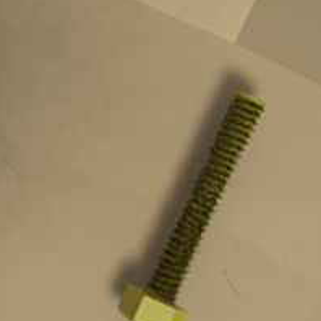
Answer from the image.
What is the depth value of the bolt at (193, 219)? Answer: ~25.3 centimetres.
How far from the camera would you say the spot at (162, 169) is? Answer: ~26.4 centimetres.
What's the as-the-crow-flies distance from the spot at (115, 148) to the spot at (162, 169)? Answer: ~1.4 centimetres.
